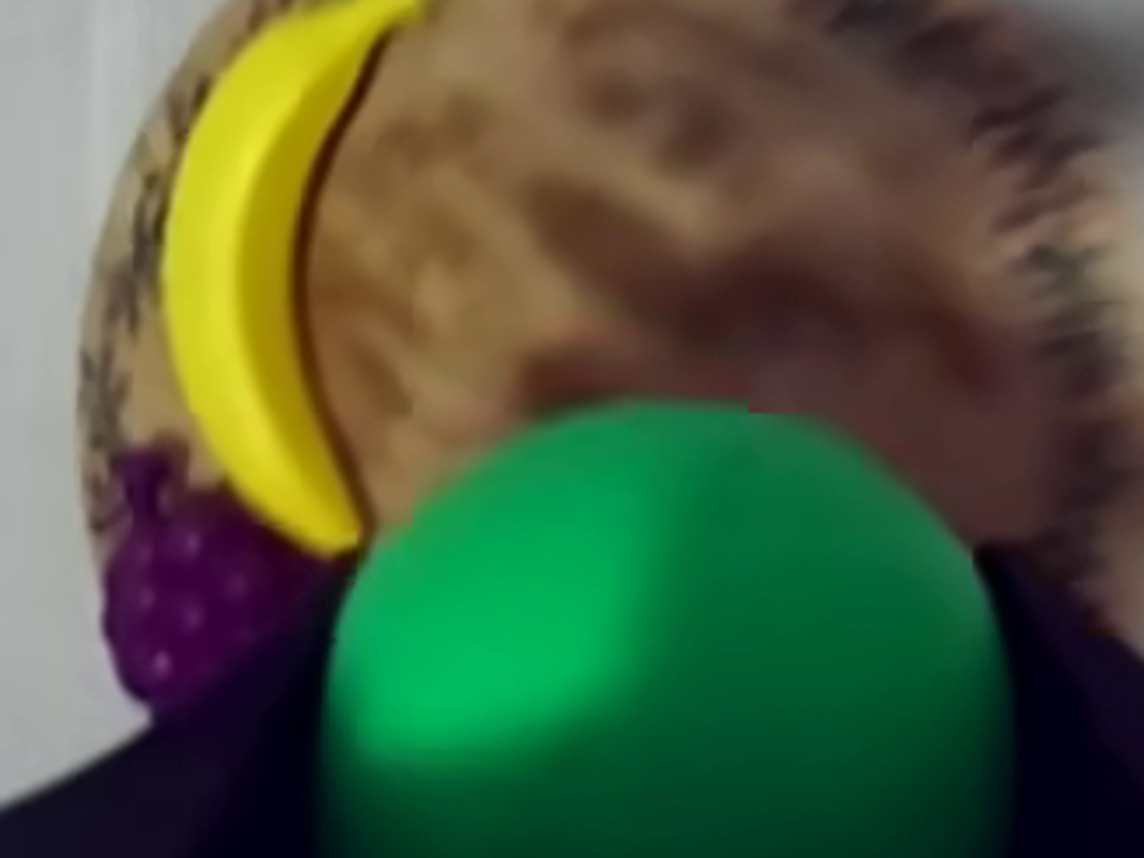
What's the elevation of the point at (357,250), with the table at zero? Approx. 0.0 centimeters.
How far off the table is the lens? Approx. 31.2 centimeters.
